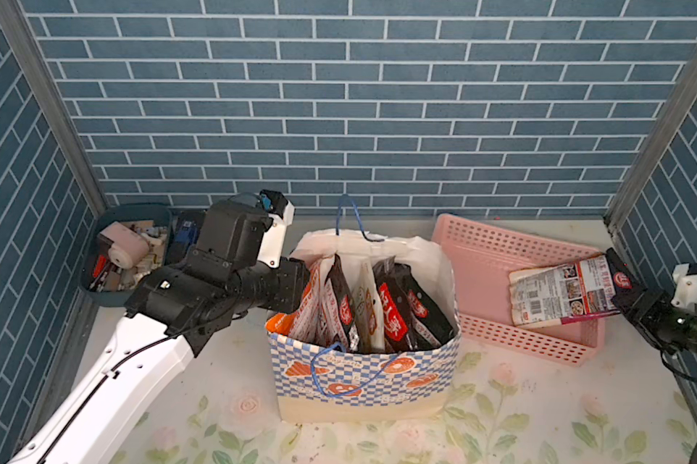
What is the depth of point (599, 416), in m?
0.937
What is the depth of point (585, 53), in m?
0.969
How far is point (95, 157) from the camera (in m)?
1.138
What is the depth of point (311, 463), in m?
0.880
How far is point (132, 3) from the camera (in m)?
0.895
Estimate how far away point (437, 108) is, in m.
1.051
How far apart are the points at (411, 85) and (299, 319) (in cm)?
50.6
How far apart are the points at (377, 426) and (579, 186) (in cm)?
72.2
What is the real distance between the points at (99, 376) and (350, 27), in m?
0.726
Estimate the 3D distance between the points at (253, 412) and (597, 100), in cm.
87.9
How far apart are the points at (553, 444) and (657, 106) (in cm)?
69.1
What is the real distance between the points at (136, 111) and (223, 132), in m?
0.171
